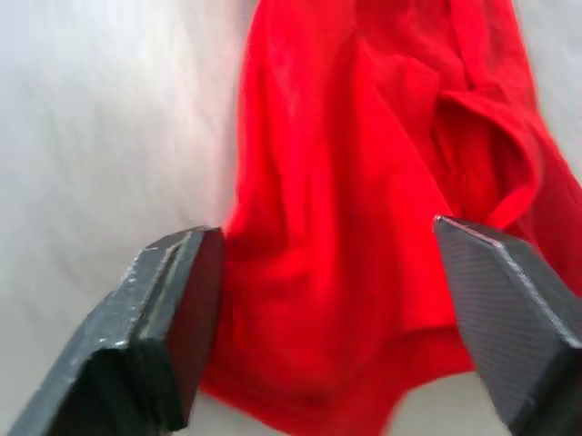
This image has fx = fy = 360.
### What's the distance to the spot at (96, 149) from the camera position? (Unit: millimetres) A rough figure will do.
It's roughly 92 millimeters from the lens.

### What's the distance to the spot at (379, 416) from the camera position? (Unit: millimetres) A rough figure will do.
It's roughly 100 millimeters from the lens.

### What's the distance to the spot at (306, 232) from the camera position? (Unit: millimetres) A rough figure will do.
It's roughly 104 millimeters from the lens.

